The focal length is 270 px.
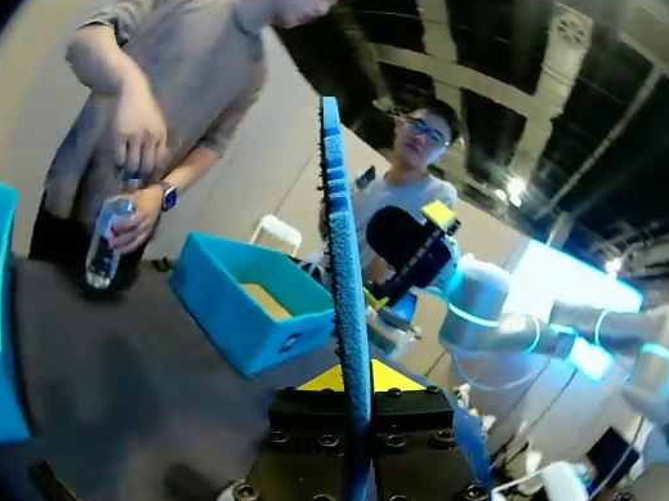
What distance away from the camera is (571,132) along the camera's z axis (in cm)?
262.2

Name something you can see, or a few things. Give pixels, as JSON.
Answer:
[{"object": "insole", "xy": [346, 304]}]

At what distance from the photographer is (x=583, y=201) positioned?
3.294 metres

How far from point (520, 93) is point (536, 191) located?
83.55 inches

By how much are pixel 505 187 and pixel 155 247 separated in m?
5.746

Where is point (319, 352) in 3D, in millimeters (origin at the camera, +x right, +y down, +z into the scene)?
(-47, 283, 725)

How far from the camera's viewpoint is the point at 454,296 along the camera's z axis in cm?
45.2

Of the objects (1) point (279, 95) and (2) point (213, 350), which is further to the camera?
(1) point (279, 95)

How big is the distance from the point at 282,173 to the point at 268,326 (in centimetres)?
216.1

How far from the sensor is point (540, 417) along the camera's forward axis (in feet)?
4.033

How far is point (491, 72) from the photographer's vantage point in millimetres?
2940

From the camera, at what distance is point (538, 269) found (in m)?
1.601

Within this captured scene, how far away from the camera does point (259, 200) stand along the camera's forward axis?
2376 mm

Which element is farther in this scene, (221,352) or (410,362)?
(410,362)

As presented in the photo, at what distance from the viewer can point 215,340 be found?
19.00 inches

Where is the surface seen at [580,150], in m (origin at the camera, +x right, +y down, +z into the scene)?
(3.726, -1.620, 2.688)

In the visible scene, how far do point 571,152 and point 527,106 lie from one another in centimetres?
104.9

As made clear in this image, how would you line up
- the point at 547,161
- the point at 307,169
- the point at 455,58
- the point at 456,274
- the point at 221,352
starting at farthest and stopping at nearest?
1. the point at 547,161
2. the point at 455,58
3. the point at 307,169
4. the point at 221,352
5. the point at 456,274
